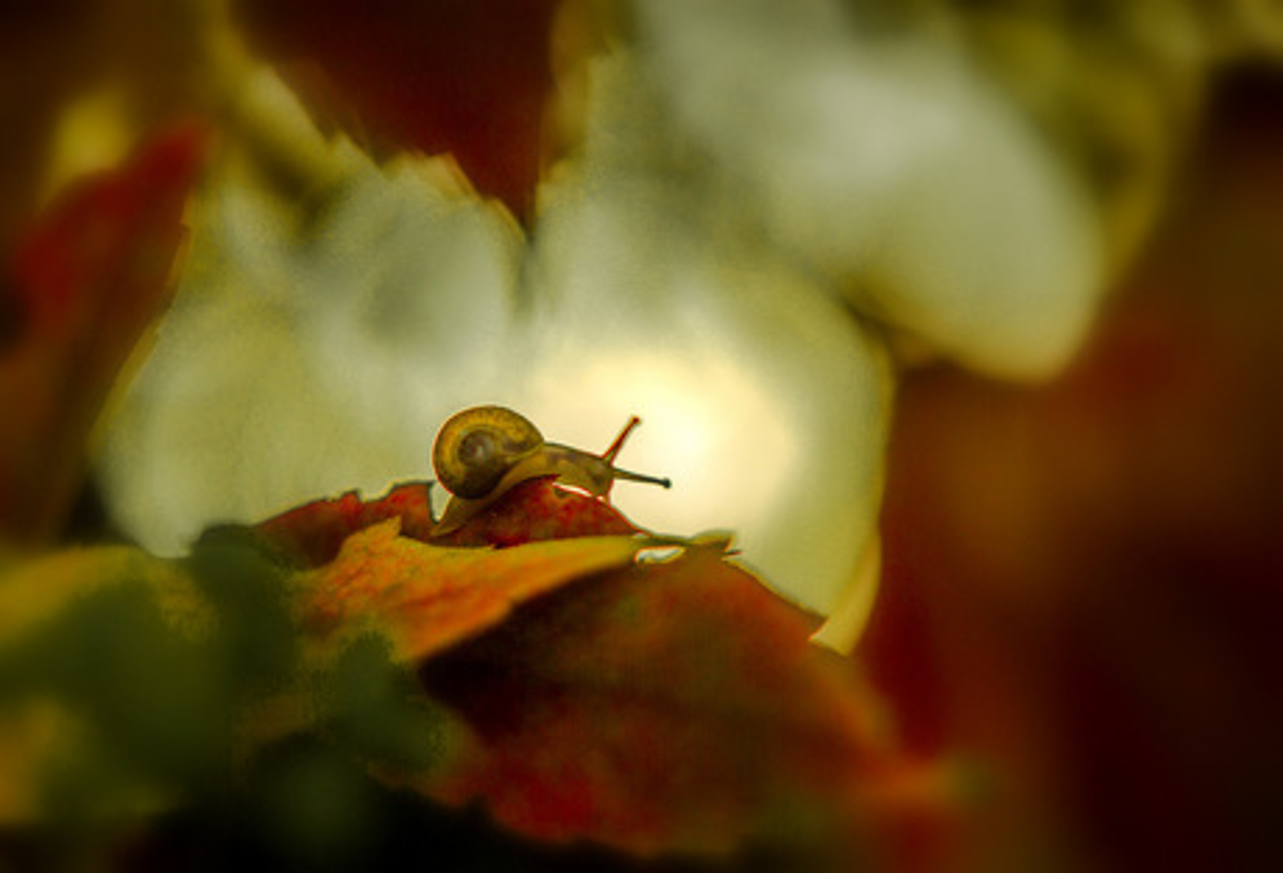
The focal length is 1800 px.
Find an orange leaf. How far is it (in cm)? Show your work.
Pixel: (439, 587)
Edges: (299, 603), (642, 545)
Span in pixels = sqrt((642 - 299)**2 + (603 - 545)**2) = 348 px
Real span ~ 2.8 cm
Distance from the camera = focal length * real span / span in pixels = 1800 * 2.8 / 348 = 14.5 cm
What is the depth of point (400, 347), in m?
0.192
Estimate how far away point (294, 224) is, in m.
0.193
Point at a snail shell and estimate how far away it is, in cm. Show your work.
Pixel: (481, 450)
Edges: (439, 475), (528, 422)
Span in pixels = sqrt((528 - 439)**2 + (475 - 422)**2) = 104 px
Real span ~ 1.0 cm
Distance from the camera = focal length * real span / span in pixels = 1800 * 1.0 / 104 = 17.3 cm
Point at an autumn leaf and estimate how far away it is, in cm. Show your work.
Pixel: (659, 715)
Edges: (430, 693), (888, 737)
Span in pixels = sqrt((888 - 430)**2 + (737 - 693)**2) = 460 px
Real span ~ 3.7 cm
Distance from the camera = focal length * real span / span in pixels = 1800 * 3.7 / 460 = 14.5 cm
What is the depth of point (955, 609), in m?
0.191
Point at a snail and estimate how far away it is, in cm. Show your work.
Pixel: (514, 461)
Edges: (433, 461), (667, 481)
Span in pixels = sqrt((667 - 433)**2 + (481 - 461)**2) = 235 px
Real span ~ 2.3 cm
Distance from the camera = focal length * real span / span in pixels = 1800 * 2.3 / 235 = 17.6 cm
